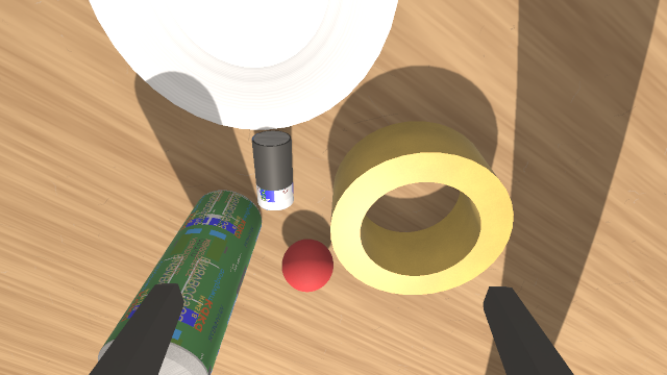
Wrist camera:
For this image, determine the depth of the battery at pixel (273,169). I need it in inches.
9.0
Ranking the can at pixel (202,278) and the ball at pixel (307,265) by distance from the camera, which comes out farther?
ball
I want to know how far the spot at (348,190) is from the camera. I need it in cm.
21.0
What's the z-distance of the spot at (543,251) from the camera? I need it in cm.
29.0
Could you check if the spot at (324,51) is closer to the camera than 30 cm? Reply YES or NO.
YES.
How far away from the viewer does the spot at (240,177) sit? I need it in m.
0.264
